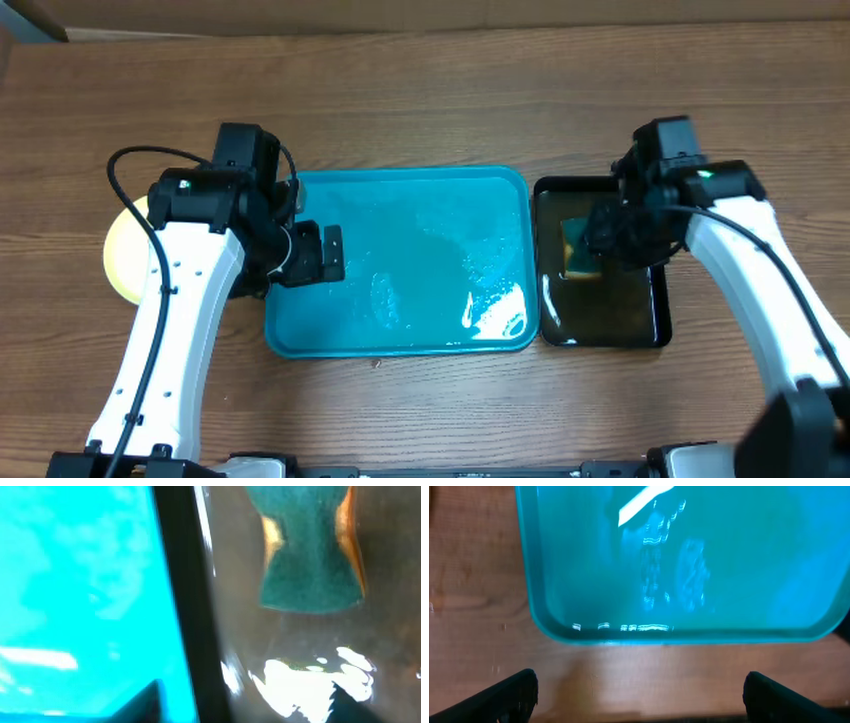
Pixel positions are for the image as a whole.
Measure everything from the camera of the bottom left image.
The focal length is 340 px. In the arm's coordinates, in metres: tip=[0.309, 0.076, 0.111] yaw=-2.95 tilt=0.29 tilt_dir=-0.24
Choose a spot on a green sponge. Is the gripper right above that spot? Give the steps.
Green sponge: pixel (308, 520)
Spot straight below the gripper: (293, 579)
Offset right in the image ≈ 0.005 m
Offset up in the image ≈ 0.034 m
Image right, in the arm's axes = (cos(yaw), sin(yaw)) = (cos(-2.95), sin(-2.95)) = (-0.982, -0.190)
Image up, in the arm's axes = (-sin(yaw), cos(yaw)) = (0.190, -0.982)
Move = offset right × image right + offset up × image up = 0.005 × (-0.982, -0.190) + 0.034 × (0.190, -0.982) = (0.002, -0.034) m
Goal = tip + move = (0.309, 0.076) + (0.002, -0.034) = (0.311, 0.042) m
Length of the move = √(0.002² + (-0.034)²) = 0.034 m
Lined up (within 0.02 m)? 0.034 ≥ 0.02, so no
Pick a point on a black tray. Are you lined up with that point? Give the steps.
Black tray: pixel (173, 541)
Spot straight below the gripper: (293, 579)
Offset right in the image ≈ -0.068 m
Offset up in the image ≈ 0.019 m
Image right, in the arm's axes = (cos(yaw), sin(yaw)) = (cos(-2.95), sin(-2.95)) = (-0.982, -0.190)
Image up, in the arm's axes = (-sin(yaw), cos(yaw)) = (0.190, -0.982)
Move = offset right × image right + offset up × image up = -0.068 × (-0.982, -0.190) + 0.019 × (0.190, -0.982) = (0.070, -0.006) m
Goal = tip + move = (0.309, 0.076) + (0.070, -0.006) = (0.379, 0.070) m
Length of the move = √(0.070² + (-0.006)²) = 0.070 m
Lined up (within 0.02 m)? 0.070 ≥ 0.02, so no
